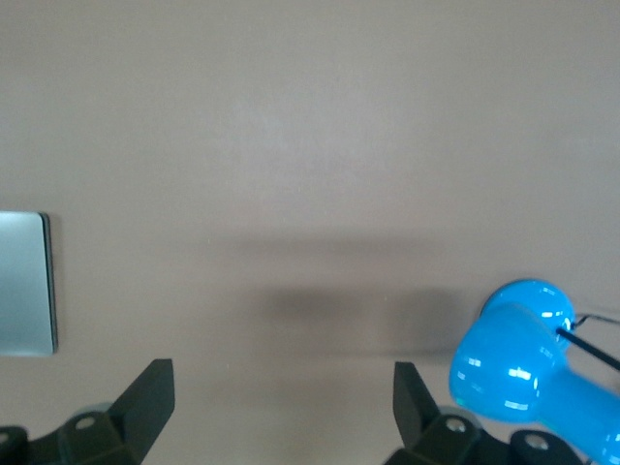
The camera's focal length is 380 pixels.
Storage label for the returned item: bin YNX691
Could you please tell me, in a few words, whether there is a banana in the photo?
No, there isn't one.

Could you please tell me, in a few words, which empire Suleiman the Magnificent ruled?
The Ottoman Empire

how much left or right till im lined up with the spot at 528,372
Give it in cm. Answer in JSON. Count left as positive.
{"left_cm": -19.3}

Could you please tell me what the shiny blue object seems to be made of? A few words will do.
Glossy plastic

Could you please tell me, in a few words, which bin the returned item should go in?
Bin YNX691

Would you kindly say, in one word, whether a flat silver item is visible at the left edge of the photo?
Yes

